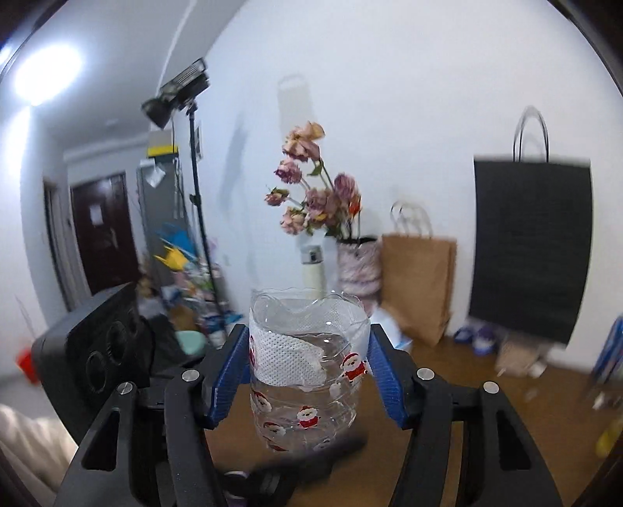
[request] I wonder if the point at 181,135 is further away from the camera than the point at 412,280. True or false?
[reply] true
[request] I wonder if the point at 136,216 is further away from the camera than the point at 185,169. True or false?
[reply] true
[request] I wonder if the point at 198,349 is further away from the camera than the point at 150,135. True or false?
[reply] false
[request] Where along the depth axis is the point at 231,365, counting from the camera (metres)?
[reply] roughly 0.09 meters
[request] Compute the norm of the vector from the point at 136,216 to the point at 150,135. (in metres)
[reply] roughly 1.52 meters
